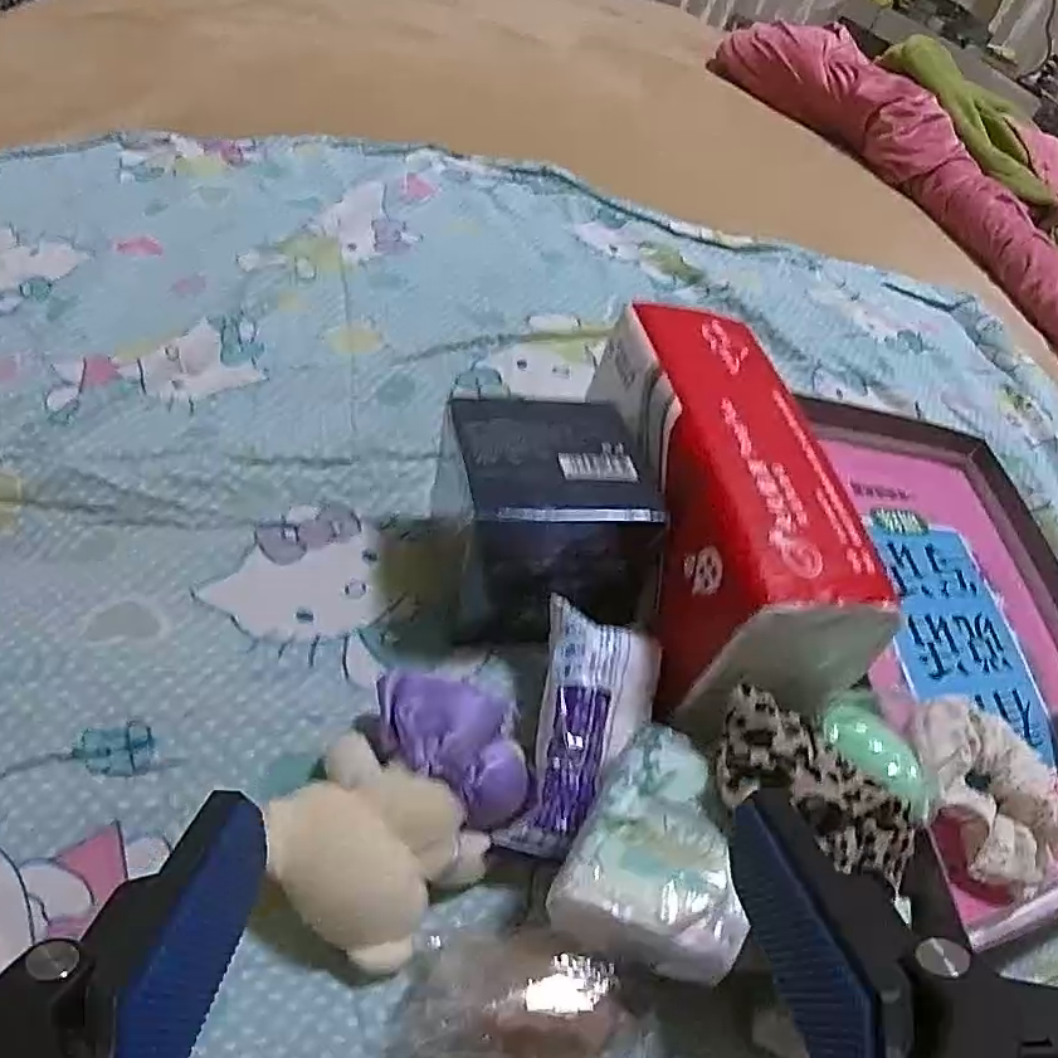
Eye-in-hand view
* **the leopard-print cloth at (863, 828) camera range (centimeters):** 20.9
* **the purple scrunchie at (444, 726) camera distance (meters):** 0.241
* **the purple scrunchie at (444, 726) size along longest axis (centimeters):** 6.1
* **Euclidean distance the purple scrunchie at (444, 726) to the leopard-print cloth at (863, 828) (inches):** 5.3
